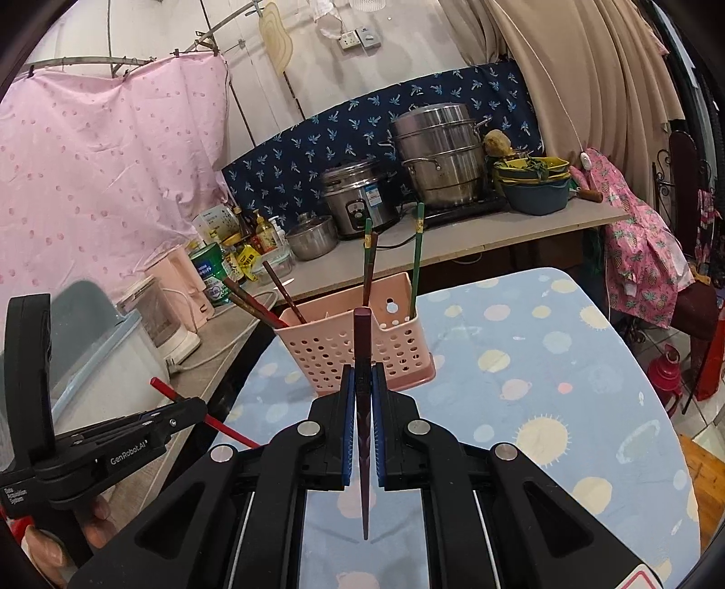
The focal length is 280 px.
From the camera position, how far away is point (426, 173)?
0.757 m

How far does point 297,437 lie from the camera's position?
7.1cm

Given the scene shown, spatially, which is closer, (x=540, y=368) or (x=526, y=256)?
(x=540, y=368)

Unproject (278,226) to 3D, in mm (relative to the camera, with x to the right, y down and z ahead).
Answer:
(-395, -359, 1214)

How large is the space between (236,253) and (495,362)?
3.359 feet

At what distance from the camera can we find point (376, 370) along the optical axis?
0.113m

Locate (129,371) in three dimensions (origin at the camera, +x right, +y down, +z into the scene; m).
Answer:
(-0.414, 0.117, 0.354)

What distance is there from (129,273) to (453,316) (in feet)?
2.954

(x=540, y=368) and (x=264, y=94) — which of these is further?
(x=264, y=94)

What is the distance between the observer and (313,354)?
0.370 metres

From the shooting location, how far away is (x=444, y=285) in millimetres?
771

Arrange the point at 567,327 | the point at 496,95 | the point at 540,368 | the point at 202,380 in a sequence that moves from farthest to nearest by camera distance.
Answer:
the point at 496,95
the point at 202,380
the point at 567,327
the point at 540,368

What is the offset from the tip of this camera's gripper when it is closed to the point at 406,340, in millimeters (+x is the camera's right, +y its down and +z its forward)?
(52, 8, 222)

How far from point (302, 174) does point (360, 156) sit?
10.56 inches

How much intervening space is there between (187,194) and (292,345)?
100.5cm

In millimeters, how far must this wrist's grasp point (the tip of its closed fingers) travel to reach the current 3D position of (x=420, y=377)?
273

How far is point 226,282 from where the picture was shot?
12.54 inches

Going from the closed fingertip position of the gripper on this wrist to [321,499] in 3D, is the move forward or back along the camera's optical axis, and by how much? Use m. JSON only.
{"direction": "forward", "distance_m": 0.142}

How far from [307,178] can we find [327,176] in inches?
12.24

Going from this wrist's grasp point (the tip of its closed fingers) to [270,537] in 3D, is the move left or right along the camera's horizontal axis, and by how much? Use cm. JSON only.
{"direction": "left", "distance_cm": 1.9}

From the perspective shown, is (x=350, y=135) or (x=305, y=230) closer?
(x=305, y=230)

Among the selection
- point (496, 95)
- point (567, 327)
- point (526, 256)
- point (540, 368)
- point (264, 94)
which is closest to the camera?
point (540, 368)

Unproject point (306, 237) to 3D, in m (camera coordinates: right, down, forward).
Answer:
(-0.198, -0.228, 0.922)

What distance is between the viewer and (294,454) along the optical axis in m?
0.064

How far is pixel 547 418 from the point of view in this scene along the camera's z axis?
0.251m

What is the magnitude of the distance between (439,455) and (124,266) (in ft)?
3.111

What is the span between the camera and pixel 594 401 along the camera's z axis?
0.232 metres
